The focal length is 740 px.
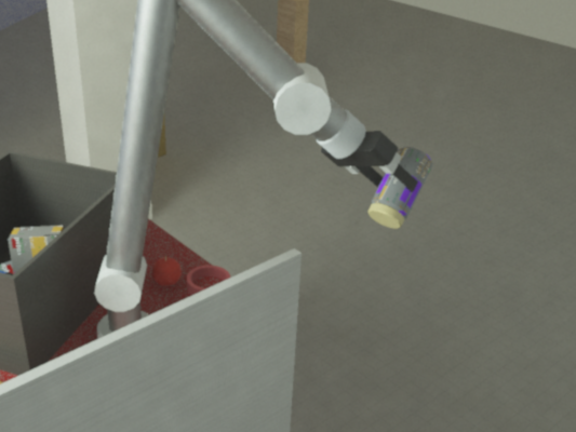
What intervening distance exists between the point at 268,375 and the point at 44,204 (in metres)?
0.621

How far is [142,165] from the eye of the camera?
1171 millimetres

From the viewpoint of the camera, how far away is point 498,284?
2.845 metres

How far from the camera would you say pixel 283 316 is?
1428mm

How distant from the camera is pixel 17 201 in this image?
63.94 inches

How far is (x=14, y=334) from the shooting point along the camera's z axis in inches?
48.59

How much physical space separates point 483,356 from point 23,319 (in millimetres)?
1694

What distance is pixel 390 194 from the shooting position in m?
1.212

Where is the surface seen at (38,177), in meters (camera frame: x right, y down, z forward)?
(-0.544, -0.084, 1.571)

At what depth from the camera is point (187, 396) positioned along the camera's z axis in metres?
1.325

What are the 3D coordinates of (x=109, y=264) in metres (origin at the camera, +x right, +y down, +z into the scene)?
(-0.313, 0.085, 1.275)

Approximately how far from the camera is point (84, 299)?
1414mm

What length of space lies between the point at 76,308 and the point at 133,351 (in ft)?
0.862

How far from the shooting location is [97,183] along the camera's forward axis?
5.006 ft

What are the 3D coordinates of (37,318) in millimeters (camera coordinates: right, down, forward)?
(-439, 179, 1259)
